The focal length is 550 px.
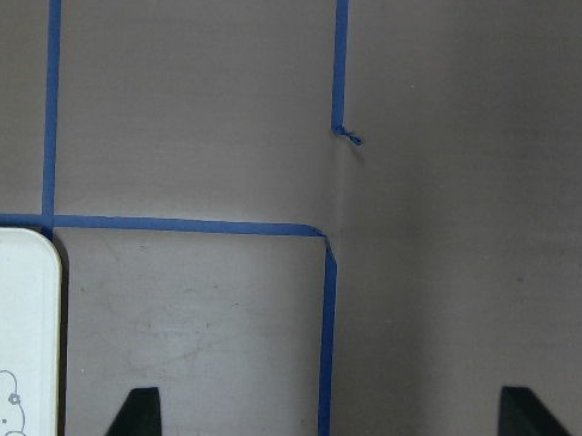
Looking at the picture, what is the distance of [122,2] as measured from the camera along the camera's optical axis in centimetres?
45.5

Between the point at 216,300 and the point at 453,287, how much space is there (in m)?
0.199

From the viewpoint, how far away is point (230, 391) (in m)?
0.473

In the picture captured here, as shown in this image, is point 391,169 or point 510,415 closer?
point 510,415

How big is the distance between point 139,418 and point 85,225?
1.201ft

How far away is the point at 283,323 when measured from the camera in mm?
469

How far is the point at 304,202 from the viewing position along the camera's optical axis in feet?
1.522

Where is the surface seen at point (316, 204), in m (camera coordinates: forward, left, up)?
(0.464, -0.021, 0.011)

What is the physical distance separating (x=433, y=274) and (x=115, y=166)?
0.922ft

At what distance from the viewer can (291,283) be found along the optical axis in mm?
468

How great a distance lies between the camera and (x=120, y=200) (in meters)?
0.464

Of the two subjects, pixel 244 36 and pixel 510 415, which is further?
pixel 244 36

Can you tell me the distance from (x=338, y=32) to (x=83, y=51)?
0.213 m

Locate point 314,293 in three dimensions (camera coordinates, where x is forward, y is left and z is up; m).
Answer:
(0.468, -0.020, -0.063)

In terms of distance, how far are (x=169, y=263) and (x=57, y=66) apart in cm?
18.9

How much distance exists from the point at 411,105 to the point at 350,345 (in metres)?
0.208

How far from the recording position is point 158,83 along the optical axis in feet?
1.505

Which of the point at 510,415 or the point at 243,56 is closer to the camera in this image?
the point at 510,415

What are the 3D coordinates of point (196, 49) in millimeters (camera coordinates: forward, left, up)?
(457, 79, 140)

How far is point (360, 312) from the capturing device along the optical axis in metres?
0.469

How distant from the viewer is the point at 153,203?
0.464 m
